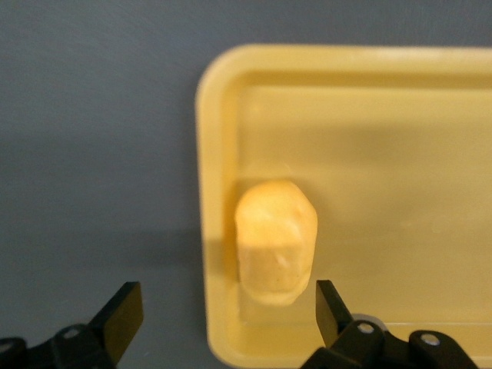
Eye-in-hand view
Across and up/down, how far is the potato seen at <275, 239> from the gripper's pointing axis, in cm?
2.9 centimetres right; 2.2 centimetres up
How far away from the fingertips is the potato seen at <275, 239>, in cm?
5.9 centimetres
